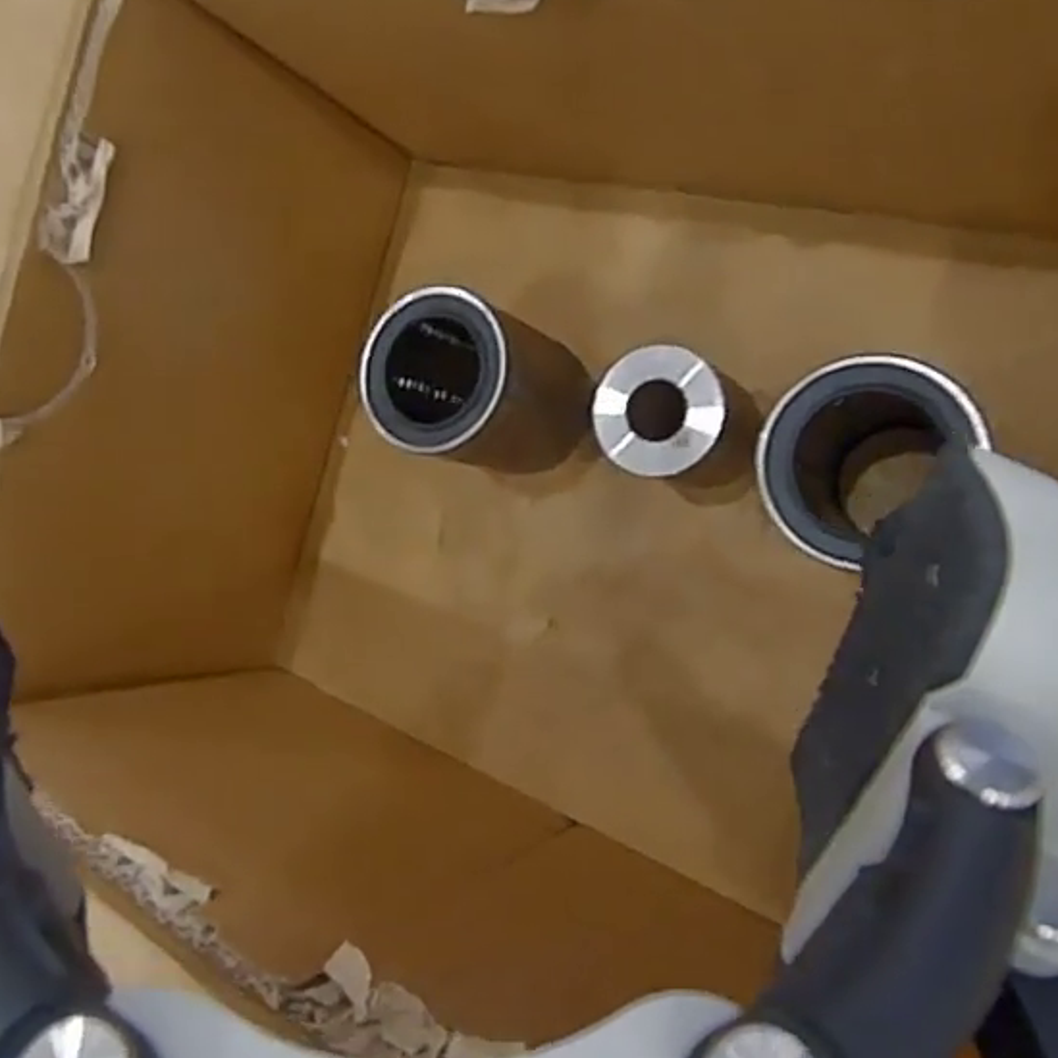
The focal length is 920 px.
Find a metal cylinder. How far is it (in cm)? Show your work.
Pixel: (494, 421)
Endpoints: (461, 458), (491, 307)
Apparent size = √((491 − 461)² + (458 − 307)²) = 154 px
Physical size ≈ 4.5 cm
Distance = focal length × physical size ÷ apparent size = 920 × 4.5 ÷ 154 = 26.9 cm
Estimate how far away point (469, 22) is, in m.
0.23
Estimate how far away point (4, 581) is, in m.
0.27
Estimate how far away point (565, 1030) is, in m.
0.19
